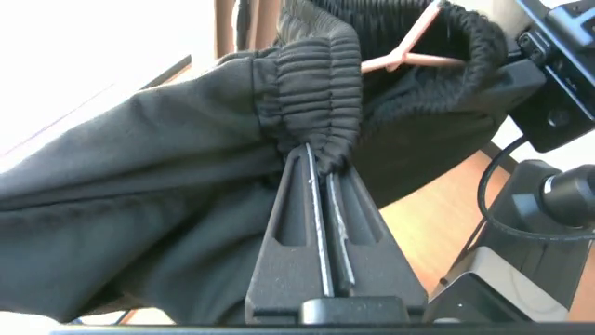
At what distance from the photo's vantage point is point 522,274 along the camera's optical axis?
439 mm

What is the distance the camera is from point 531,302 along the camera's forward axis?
42.3cm

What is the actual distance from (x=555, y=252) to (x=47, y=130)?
5.183 feet

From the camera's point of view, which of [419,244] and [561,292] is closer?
[561,292]

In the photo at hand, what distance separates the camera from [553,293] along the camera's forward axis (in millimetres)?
435

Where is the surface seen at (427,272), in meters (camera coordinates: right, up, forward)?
(0.571, -0.452, 1.275)

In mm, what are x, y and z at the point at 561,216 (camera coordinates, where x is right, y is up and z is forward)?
(417, -78, 462)

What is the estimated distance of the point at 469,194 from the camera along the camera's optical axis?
4.771ft

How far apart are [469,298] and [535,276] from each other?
0.336 ft

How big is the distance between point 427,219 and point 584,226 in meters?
0.950

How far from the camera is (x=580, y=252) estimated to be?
0.469 metres

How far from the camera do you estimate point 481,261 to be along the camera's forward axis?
0.446 meters

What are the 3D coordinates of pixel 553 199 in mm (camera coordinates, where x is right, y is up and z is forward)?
(408, -53, 466)

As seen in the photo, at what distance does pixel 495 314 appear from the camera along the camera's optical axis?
43.5 centimetres

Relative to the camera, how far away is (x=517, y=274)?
1.438ft

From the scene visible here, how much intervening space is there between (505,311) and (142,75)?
4.870 ft

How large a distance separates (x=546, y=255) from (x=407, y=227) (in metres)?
0.905

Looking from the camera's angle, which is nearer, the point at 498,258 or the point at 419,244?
the point at 498,258

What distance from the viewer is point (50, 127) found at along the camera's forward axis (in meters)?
1.196

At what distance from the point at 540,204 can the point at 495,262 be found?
0.134 m
